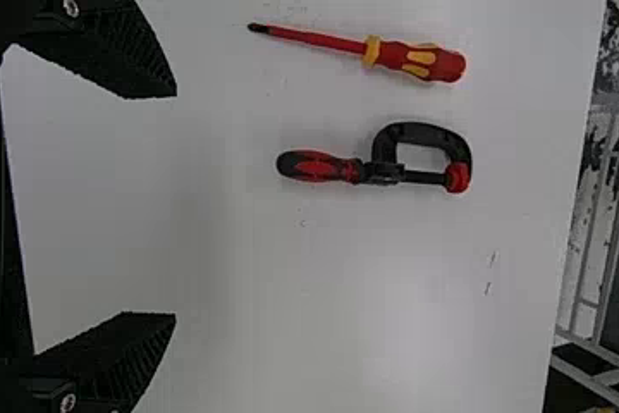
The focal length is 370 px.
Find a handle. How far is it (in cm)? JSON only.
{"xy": [303, 166], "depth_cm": 29.6}
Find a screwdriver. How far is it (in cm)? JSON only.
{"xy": [429, 62], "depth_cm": 32.7}
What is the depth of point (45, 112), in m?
0.251
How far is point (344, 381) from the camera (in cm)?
39.5
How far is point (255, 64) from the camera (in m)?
0.299
